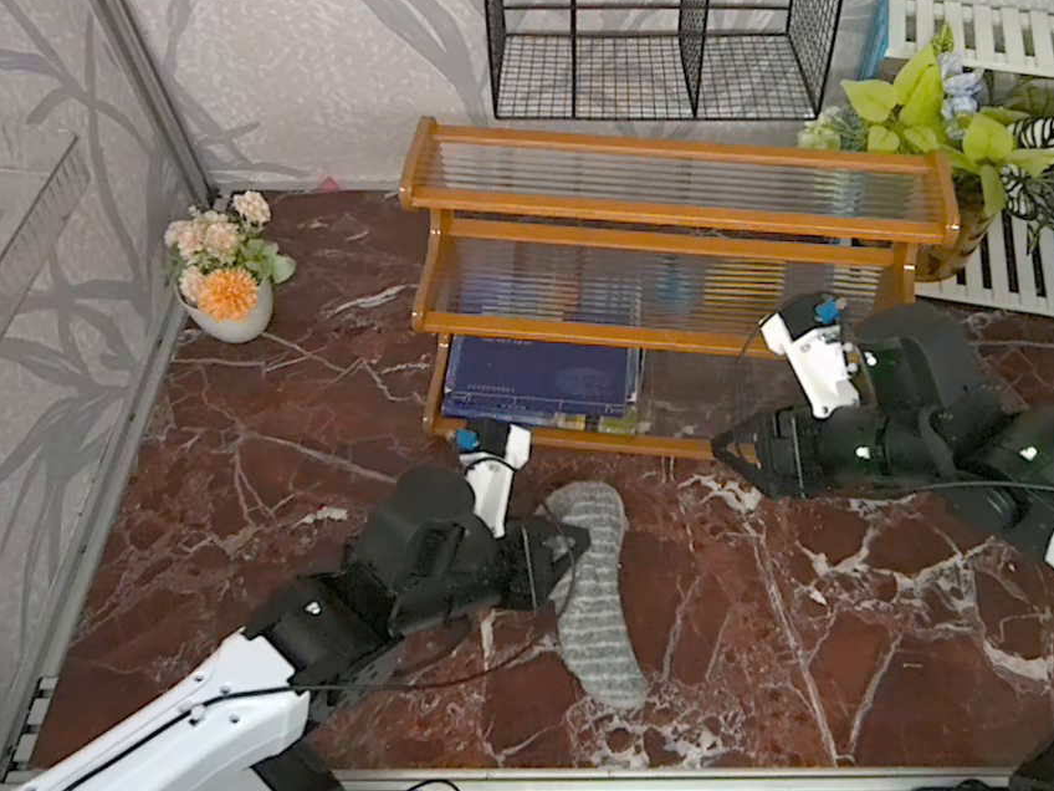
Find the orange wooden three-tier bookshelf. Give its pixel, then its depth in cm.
(574, 289), 107.6 cm
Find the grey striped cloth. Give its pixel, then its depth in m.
(607, 667), 0.730 m
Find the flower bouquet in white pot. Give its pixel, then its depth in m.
(224, 264), 0.997 m
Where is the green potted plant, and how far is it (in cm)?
(930, 102), 94.3 cm
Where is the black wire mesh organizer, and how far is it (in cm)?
(636, 11), 107.2 cm
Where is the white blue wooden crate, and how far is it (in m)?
(1049, 265), 1.126 m
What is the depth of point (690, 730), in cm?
80.7
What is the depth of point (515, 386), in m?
0.986
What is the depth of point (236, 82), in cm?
114.0
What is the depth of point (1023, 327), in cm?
109.3
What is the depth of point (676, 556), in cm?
91.1
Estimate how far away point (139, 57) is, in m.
1.071
